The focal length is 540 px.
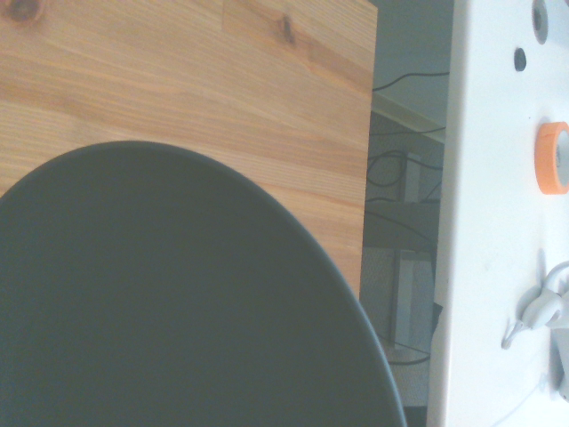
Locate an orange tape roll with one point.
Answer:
(553, 158)

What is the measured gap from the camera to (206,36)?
1.156ft

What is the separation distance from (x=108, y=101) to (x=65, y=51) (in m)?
0.03

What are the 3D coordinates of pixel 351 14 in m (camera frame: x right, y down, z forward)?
(0.060, -0.177, 0.467)

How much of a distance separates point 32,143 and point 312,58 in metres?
0.24

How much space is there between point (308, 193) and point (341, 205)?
46 mm

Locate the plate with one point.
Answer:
(179, 294)

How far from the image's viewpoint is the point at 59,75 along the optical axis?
28.1cm

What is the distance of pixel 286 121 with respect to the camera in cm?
40.9

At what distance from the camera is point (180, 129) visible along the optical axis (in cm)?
33.7

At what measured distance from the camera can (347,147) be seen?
46.6cm

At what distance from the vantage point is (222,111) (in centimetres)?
36.2

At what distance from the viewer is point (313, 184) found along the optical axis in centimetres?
43.4

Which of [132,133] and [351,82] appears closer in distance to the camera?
[132,133]

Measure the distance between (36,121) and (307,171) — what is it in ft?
0.69

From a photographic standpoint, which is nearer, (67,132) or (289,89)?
(67,132)

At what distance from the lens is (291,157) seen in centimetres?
41.3

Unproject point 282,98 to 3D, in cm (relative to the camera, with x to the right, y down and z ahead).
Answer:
(0.0, -9.2, 40.5)
